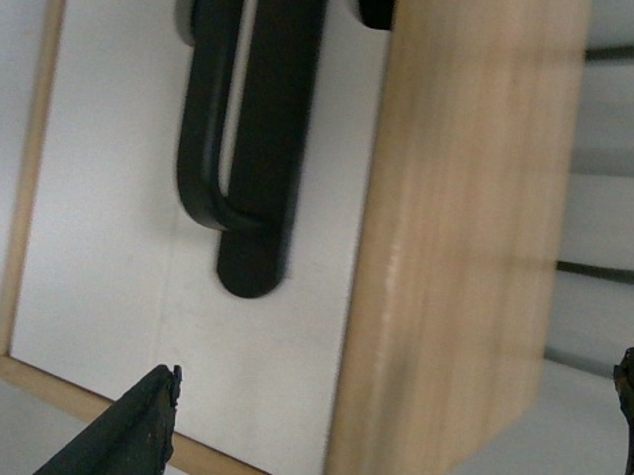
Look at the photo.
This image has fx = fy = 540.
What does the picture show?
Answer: A close, tilted view of a white panel with a black handle and light wood edges, with dark gripper fingers at the sides of the frame.
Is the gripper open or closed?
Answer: Open
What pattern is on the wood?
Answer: It has a faint, light wood grain.
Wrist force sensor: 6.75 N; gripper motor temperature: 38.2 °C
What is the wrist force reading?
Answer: 6.75 N
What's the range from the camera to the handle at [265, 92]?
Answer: 16.6 cm
